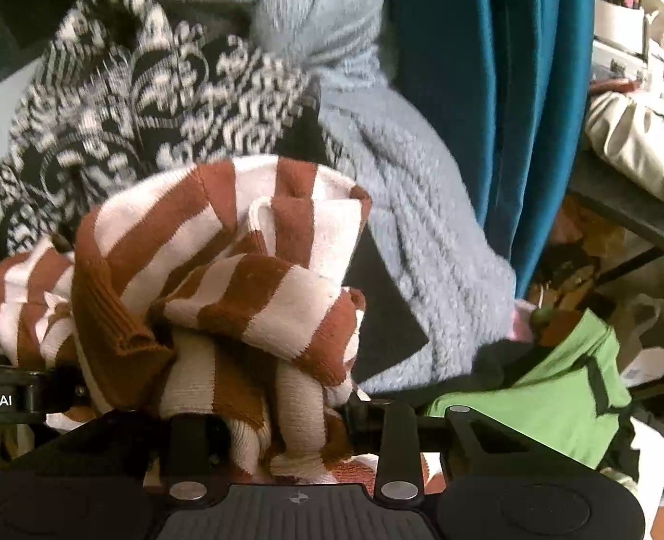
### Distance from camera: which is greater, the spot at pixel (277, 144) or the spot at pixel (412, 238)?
The spot at pixel (412, 238) is further away.

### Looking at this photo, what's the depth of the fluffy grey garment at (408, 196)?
Estimated at 27.7 cm.

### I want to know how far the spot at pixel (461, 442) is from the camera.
It's 7.2 cm away.

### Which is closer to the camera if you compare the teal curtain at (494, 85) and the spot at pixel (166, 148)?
Looks like the spot at pixel (166, 148).

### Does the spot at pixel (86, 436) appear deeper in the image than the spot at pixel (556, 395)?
nope

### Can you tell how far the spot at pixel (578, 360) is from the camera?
26.7 cm.

